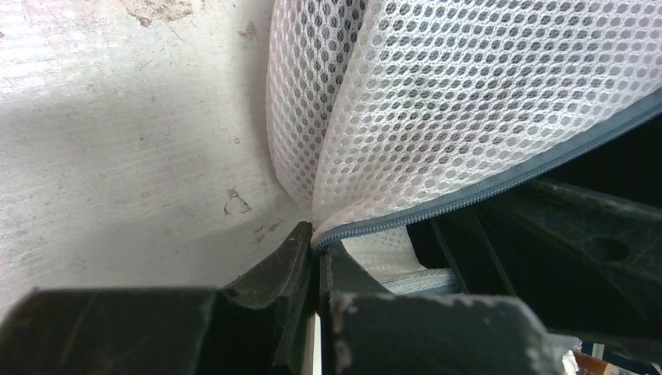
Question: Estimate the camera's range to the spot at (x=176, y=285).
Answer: 5.5 inches.

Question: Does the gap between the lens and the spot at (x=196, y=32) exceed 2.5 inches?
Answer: yep

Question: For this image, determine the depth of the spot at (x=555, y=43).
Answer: Roughly 3.9 inches from the viewpoint.

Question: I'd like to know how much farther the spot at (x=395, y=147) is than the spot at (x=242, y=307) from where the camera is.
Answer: Estimated 2.9 inches.

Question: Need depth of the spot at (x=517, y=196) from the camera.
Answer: About 4.7 inches.

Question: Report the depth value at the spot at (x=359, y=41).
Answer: Roughly 4.1 inches.

